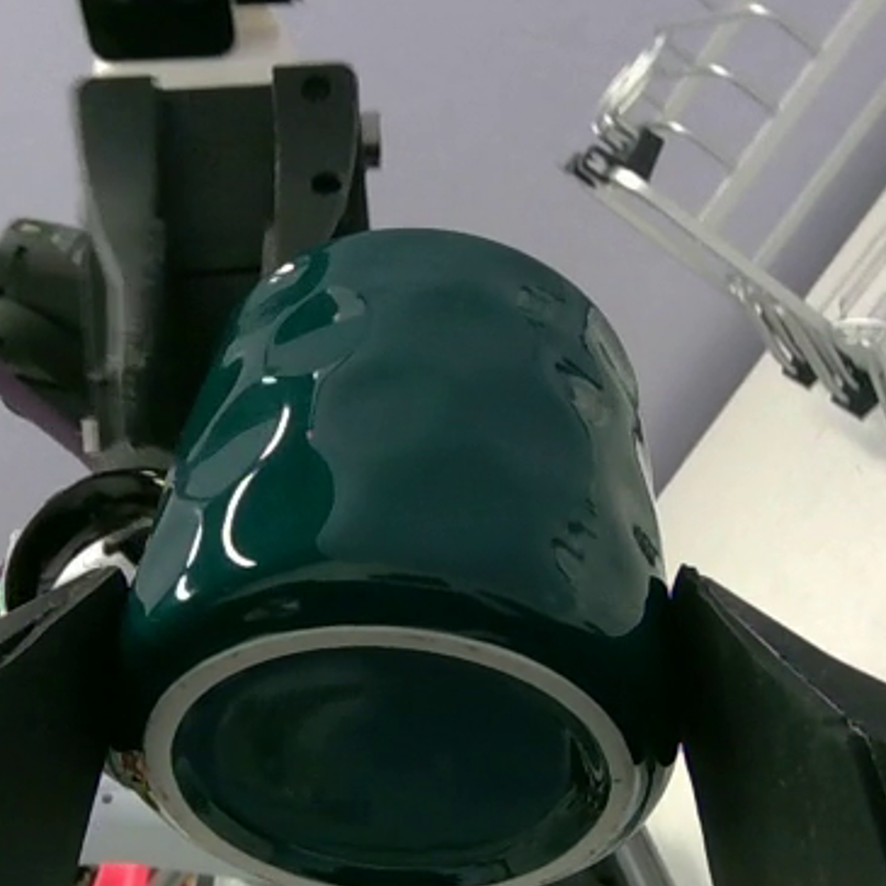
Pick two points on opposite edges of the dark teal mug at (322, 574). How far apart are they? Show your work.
Physical span ≈ 7.5 cm
Opposite edges: (134, 589), (660, 549)
Span in pixels = √((660 − 134)² + (589 − 549)²) = 528 px
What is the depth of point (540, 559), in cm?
12.2
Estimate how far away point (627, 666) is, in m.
0.122
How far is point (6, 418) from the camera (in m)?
0.704
